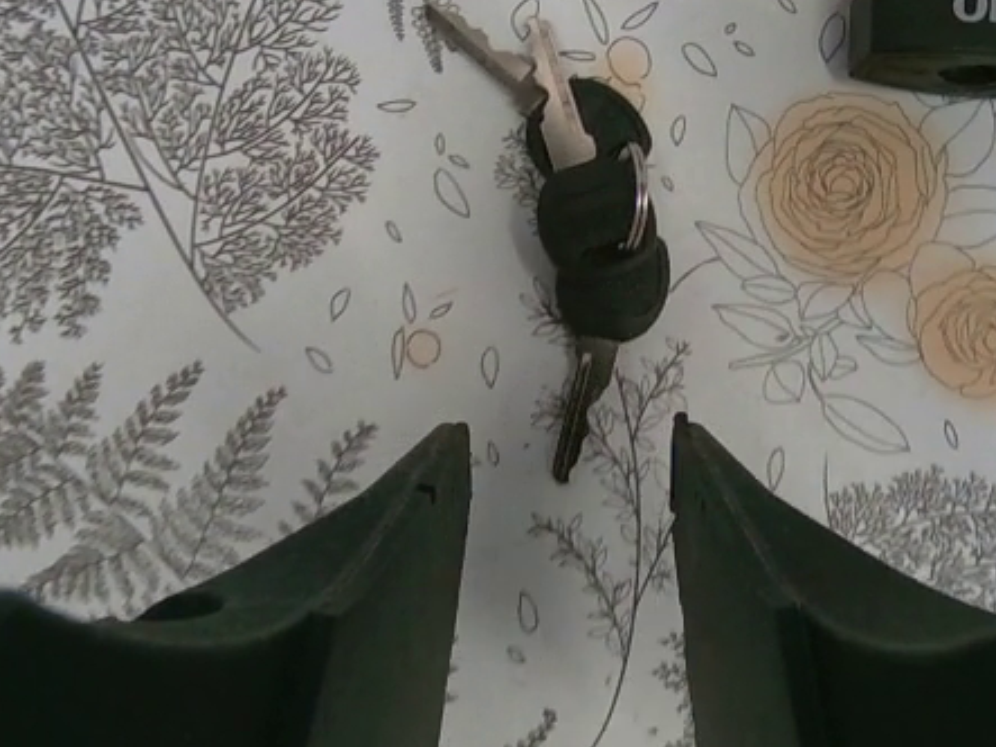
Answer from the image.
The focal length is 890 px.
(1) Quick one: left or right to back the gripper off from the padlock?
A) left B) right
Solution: A
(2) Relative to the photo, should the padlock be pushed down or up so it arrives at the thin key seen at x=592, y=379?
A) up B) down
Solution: B
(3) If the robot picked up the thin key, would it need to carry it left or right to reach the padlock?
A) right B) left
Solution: A
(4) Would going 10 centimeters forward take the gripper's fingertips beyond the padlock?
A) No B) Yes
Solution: B
